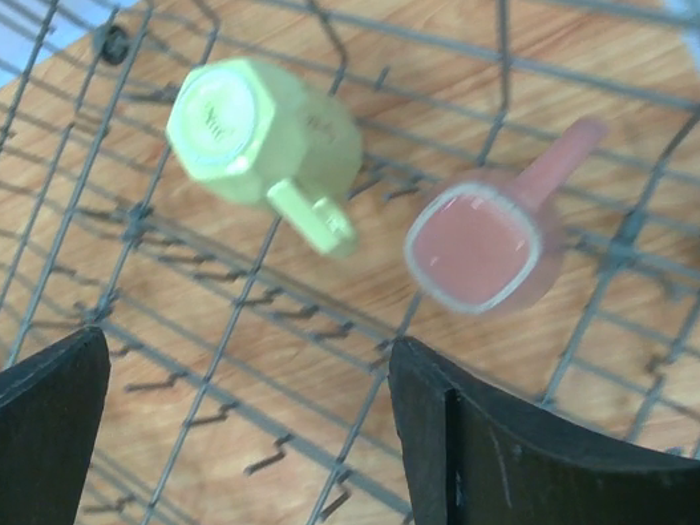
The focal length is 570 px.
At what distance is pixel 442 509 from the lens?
0.103 meters

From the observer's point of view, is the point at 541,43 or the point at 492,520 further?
the point at 541,43

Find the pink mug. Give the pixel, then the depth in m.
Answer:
[482,243], 0.243 m

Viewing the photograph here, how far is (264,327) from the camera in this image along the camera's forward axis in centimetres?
42.2

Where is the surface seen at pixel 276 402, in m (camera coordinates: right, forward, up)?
(-0.054, 0.413, -0.102)

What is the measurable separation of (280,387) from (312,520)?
0.307 feet

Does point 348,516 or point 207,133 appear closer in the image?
point 207,133

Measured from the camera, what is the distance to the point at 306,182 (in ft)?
1.027

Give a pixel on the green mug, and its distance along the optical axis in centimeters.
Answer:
(263, 130), 27.2 centimeters

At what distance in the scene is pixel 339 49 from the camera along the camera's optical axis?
0.429 m

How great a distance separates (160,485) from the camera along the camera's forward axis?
428 millimetres

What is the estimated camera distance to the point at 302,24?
0.446 meters

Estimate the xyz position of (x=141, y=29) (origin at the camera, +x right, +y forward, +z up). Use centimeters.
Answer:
(-18.4, 48.3, 20.5)

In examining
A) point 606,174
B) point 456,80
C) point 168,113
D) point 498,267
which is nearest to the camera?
point 498,267

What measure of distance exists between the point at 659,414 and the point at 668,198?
0.125 m

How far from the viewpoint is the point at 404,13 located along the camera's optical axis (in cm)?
42.5

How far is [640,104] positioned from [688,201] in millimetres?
66

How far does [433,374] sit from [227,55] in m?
0.414

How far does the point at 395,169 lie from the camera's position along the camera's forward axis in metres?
0.412
